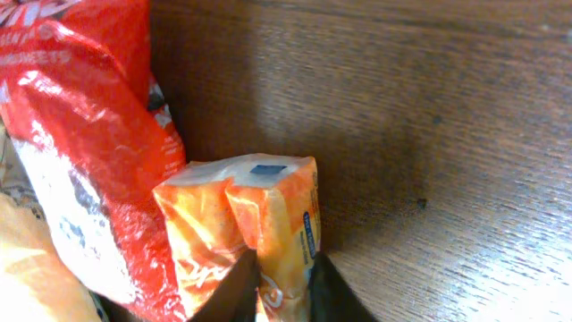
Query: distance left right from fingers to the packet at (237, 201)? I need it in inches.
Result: left: 0.5 inches
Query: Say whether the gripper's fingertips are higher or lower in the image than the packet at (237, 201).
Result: lower
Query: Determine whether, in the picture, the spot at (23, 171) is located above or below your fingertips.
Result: above
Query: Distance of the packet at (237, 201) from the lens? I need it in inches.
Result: about 3.1 inches
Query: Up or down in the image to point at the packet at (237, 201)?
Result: up
